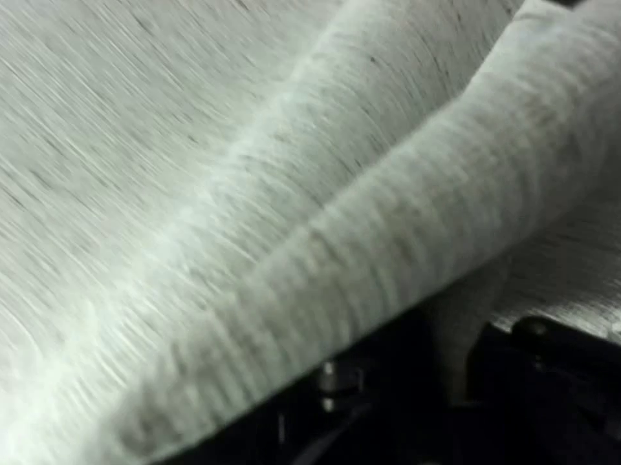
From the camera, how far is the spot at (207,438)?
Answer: 86 mm
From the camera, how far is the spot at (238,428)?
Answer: 89 mm
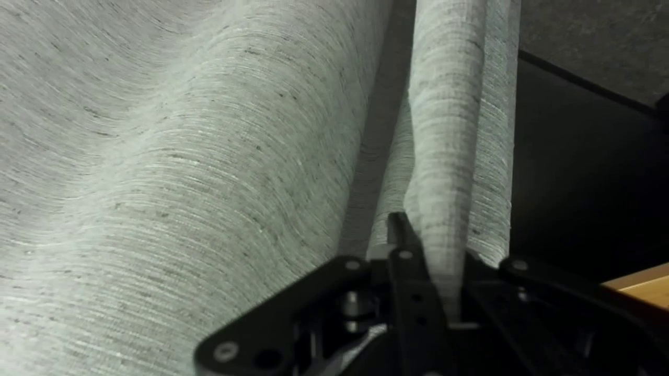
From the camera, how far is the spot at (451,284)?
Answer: 119 mm
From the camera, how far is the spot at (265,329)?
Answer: 93 mm
